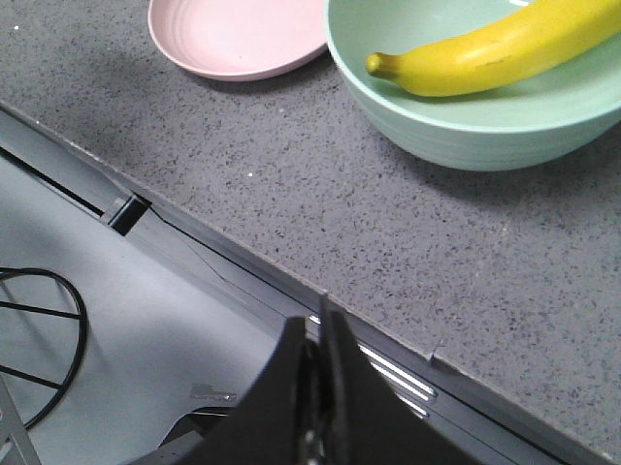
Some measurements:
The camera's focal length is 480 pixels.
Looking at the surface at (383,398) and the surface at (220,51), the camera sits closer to the surface at (383,398).
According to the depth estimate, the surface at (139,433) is 114.6 cm from the camera.
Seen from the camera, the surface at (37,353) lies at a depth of 130.0 cm.
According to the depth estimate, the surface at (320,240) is 32.3 cm from the camera.
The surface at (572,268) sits 28.3 cm from the camera.
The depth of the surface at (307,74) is 39.3 cm.
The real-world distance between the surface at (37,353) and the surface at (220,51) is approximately 120.6 cm.
